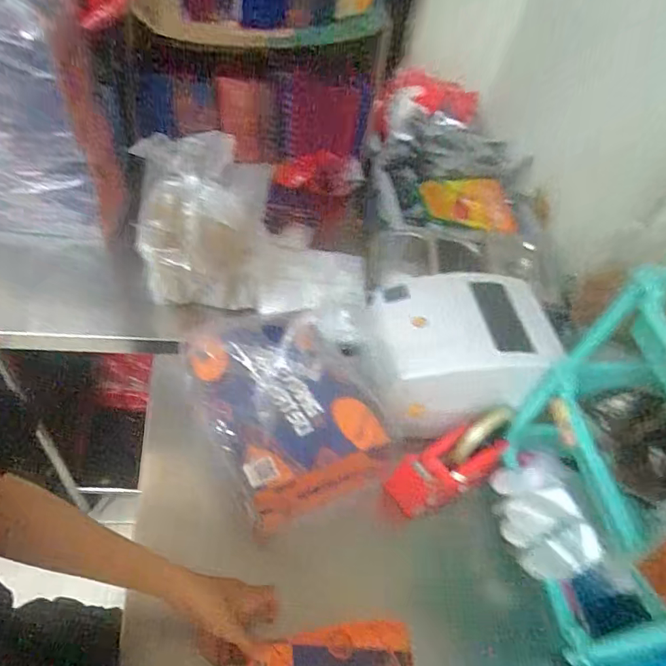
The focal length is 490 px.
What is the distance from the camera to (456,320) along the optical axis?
0.667 metres

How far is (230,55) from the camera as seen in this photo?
36.69 inches

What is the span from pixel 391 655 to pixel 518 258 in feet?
2.192

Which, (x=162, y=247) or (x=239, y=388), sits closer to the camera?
(x=239, y=388)

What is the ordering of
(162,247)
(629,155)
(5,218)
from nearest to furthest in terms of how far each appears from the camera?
(162,247) < (5,218) < (629,155)

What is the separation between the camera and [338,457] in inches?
21.10

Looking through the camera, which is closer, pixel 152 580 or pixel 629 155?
pixel 152 580

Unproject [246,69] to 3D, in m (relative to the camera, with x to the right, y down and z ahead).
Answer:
(-0.158, -0.446, 0.925)

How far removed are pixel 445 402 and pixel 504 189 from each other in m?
0.650

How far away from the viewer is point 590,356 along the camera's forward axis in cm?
60.0

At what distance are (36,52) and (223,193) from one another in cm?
29.4

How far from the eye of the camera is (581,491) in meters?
0.664

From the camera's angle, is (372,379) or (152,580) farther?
(372,379)

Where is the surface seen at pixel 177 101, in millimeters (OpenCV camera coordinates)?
(-344, -489, 1121)

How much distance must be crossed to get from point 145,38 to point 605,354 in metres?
0.913

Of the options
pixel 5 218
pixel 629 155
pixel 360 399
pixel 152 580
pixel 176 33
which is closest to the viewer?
pixel 152 580

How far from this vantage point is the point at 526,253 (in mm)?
916

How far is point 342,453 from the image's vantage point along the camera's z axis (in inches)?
21.24

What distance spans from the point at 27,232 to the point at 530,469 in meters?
0.893

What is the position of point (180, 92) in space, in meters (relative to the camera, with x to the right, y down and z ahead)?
(-0.330, -0.495, 1.097)

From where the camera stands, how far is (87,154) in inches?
30.25

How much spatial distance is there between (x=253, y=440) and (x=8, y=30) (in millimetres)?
610

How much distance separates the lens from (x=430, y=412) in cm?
65.4
